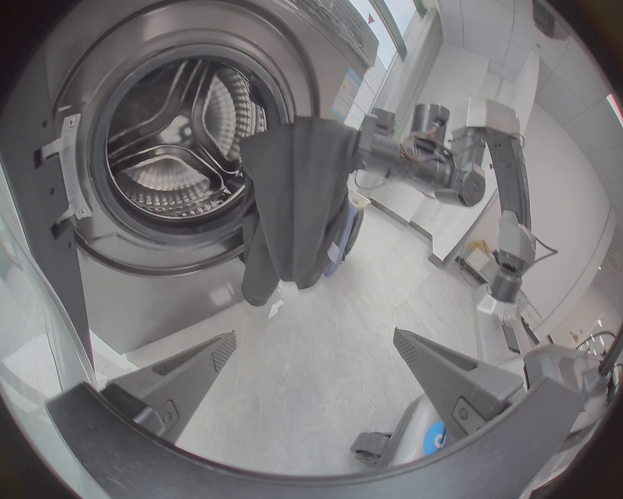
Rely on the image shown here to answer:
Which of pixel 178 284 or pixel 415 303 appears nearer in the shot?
pixel 178 284

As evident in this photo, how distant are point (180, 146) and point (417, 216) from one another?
2642mm

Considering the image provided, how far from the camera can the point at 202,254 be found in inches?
12.25

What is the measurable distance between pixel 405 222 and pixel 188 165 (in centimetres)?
243.5

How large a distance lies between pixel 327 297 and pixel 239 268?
1.413ft

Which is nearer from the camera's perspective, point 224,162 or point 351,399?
point 351,399

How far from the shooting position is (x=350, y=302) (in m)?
0.749

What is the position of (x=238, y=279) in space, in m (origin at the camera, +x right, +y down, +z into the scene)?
(-0.204, 0.085, 0.446)

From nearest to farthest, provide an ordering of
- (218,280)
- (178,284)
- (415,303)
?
(178,284) < (218,280) < (415,303)

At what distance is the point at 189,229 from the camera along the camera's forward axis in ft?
0.958

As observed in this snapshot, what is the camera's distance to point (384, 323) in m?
0.705

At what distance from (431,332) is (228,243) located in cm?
104.4

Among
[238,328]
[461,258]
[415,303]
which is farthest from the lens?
[461,258]

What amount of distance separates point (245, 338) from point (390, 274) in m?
0.973

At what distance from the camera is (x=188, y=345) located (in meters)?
0.369

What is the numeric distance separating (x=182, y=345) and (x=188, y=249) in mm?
311

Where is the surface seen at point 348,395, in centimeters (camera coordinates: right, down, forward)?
(11.6, 45.6, 41.5)

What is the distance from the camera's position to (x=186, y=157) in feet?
1.254

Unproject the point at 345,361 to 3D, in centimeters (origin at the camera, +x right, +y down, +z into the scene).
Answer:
(11.9, 38.7, 51.0)

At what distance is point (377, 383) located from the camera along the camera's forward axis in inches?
18.36

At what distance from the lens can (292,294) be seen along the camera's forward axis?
67.3 centimetres

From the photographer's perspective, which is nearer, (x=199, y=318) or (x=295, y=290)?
(x=199, y=318)

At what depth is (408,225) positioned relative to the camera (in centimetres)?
232.8
